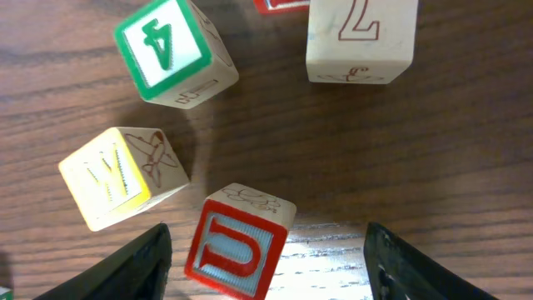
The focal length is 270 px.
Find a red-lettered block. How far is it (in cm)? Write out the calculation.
Pixel: (246, 217)
Opposite edges: (198, 226), (279, 255)
Span in the image = √((279 − 198)² + (255 − 226)²) = 86 px
True span ≈ 2.9 cm
Depth = focal length × true span / span in the image = 270 × 2.9 / 86 = 9.1 cm
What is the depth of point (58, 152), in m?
0.140
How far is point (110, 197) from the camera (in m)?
0.098
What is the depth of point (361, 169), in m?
0.110
